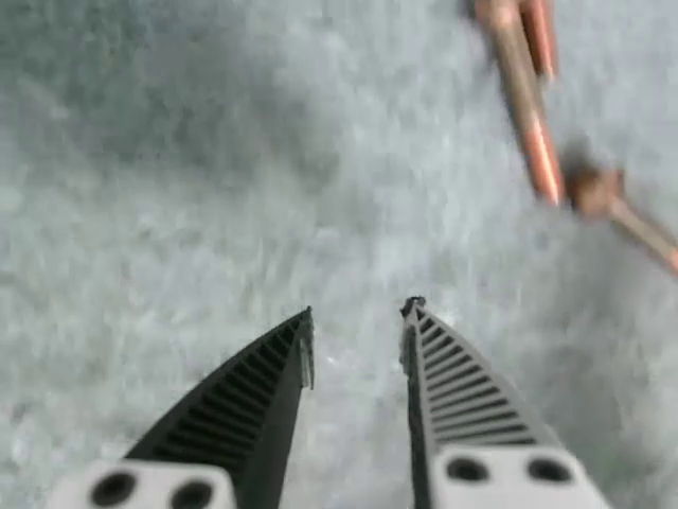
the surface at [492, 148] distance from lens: 17 cm
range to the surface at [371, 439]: 18 cm
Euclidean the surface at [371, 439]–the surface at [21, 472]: 12 cm
